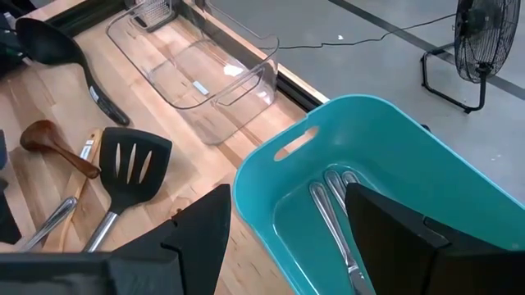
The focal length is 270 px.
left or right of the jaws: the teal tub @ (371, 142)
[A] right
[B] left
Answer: [A]
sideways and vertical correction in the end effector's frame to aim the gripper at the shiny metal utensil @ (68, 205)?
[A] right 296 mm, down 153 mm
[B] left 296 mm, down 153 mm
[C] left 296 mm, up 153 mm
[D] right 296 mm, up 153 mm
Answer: [B]
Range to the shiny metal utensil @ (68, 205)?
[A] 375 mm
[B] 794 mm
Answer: [A]
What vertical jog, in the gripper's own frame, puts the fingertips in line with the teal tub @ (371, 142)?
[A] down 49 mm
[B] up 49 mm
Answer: [A]
